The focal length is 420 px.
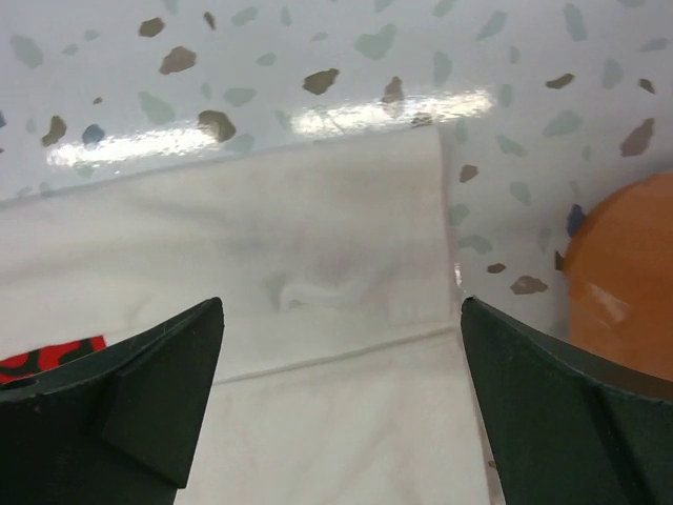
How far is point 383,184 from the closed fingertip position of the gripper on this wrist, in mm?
103

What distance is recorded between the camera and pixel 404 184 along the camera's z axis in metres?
0.231

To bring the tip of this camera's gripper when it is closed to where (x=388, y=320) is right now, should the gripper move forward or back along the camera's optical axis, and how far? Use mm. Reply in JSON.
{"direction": "forward", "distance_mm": 101}

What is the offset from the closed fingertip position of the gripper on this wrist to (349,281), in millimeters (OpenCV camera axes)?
(4, -5, 96)

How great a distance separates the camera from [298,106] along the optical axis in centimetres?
22.2

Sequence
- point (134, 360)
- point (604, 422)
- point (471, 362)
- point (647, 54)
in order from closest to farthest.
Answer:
point (604, 422), point (134, 360), point (471, 362), point (647, 54)

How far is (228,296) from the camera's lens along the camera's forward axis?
25.0 cm

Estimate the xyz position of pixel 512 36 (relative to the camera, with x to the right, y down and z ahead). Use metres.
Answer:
(0.086, -0.114, 0.210)

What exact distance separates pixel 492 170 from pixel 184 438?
196 mm

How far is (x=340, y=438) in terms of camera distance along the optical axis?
0.272 metres

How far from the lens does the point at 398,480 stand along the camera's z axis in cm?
27.9

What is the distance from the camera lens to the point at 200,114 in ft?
0.737

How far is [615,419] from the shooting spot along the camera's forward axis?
0.211 ft

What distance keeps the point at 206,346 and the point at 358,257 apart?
12.6cm

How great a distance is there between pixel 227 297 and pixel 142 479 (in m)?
0.165

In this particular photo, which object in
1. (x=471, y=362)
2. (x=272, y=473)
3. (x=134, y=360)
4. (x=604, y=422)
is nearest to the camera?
(x=604, y=422)

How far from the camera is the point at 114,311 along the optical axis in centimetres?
25.4

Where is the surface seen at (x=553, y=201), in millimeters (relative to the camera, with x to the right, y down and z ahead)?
(117, -32, 230)

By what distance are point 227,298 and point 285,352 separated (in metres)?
0.049

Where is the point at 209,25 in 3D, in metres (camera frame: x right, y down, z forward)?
(-0.070, -0.121, 0.213)

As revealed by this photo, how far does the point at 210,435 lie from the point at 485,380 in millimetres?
217

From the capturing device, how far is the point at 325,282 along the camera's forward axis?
24.6 cm

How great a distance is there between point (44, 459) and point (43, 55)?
0.240 metres

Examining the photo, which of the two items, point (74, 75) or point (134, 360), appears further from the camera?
point (74, 75)

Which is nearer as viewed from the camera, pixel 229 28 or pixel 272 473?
pixel 229 28

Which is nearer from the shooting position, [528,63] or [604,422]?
[604,422]

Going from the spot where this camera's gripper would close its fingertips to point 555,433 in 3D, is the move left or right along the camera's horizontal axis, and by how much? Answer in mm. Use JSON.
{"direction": "right", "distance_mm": 44}
